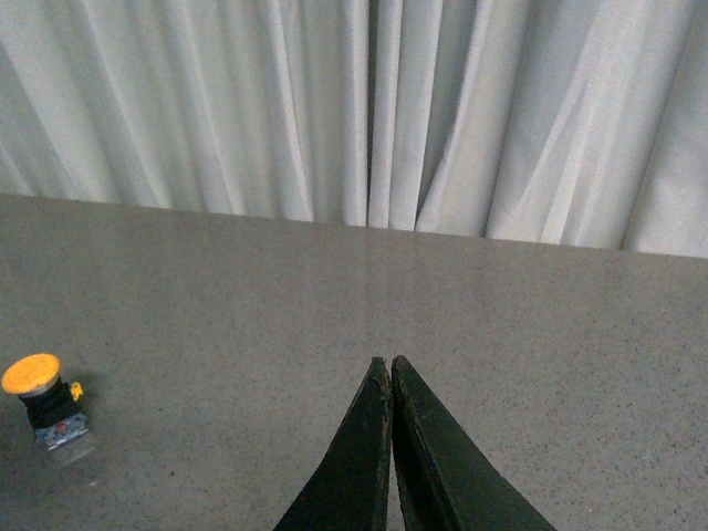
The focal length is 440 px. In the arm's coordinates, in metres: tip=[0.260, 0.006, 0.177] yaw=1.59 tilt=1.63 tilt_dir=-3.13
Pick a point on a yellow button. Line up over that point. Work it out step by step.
Yellow button: at (33, 373)
Where the gripper would land: below the picture
Gap right in the picture ≈ -0.252 m
Gap up in the picture ≈ 0.178 m
Picture right, in the arm's axes = (cos(yaw), sin(yaw)) = (cos(1.59), sin(1.59)) = (-0.019, 1.000)
Picture up, in the arm's axes = (-sin(yaw), cos(yaw)) = (-1.000, -0.019)
Move = gap right * picture right + gap up * picture up = -0.252 * (-0.019, 1.000) + 0.178 * (-1.000, -0.019) = (-0.173, -0.255) m
Goal = tip + move = (0.260, 0.006) + (-0.173, -0.255) = (0.087, -0.249) m
Distance to move = sqrt((-0.173)^2 + (-0.255)^2) = 0.308 m
Already lined up (within 0.02 m)? 0.308 >= 0.02, so no
